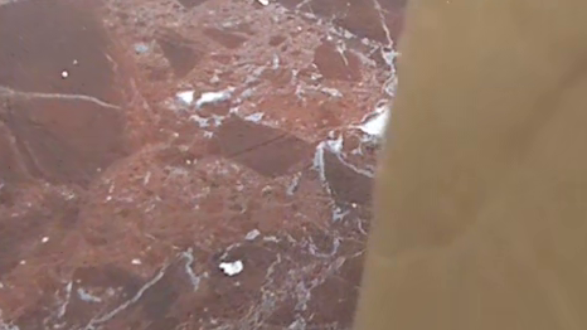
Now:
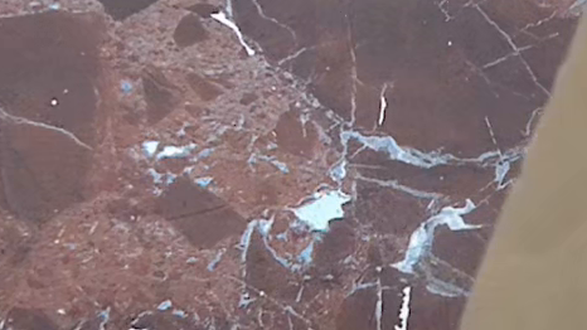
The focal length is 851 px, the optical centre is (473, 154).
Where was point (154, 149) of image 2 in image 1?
[191, 98]
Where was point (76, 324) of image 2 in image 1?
[157, 270]
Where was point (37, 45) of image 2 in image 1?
[29, 27]
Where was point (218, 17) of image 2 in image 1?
out of view
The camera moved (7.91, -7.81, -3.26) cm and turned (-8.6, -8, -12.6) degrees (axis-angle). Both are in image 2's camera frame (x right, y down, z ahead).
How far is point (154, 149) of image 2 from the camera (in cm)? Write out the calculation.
Same point in image 1: (191, 98)
Lens distortion: small
Without the rotation = (191, 98) rotated by (8.6, 8, 12.6) degrees = (344, -75)
Parallax in y = -75 - 149 = -224 px
Pixels from centre = -75 - 154 = -229 px
Depth = (focal length × move down - pixels from centre × move ahead) / parallax = (851 × (-7.81) - (-229) × (-3.26)) / (-224) = (-6646.31 - 746.54) / (-224) = -7392.85 / (-224) = 33.0 cm
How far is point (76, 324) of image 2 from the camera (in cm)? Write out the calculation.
Same point in image 1: (157, 270)
Lens distortion: small, but non-square pixels can throw off triangulation
Depth ≈ 29.3 cm
